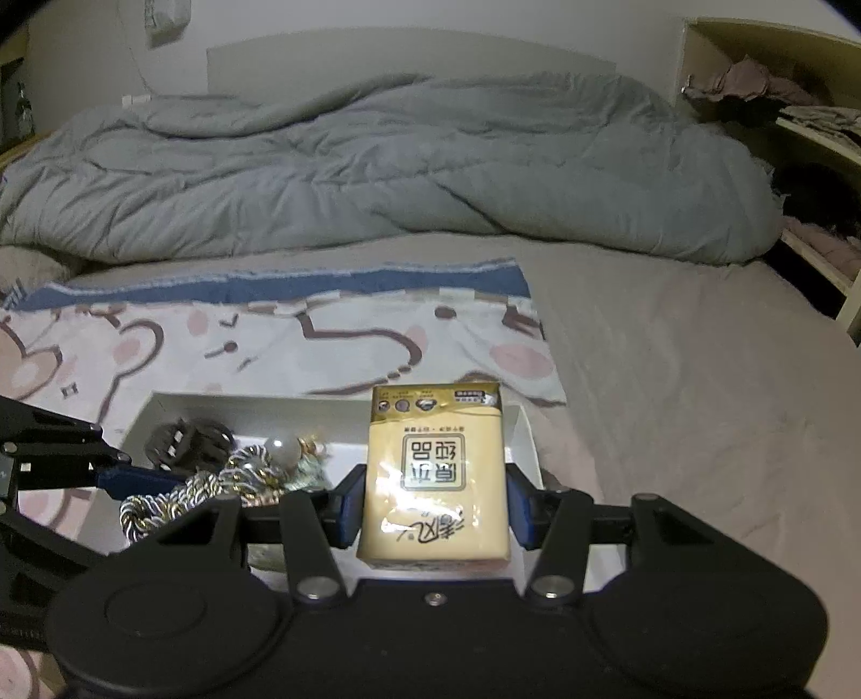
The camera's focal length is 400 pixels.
I want to know how far the yellow tissue pack is from the camera. No need to be exact. Answer in a sentence. I'd estimate 5 in.
Quick one: is the yellow tissue pack under 3 in wide? (yes/no) Yes.
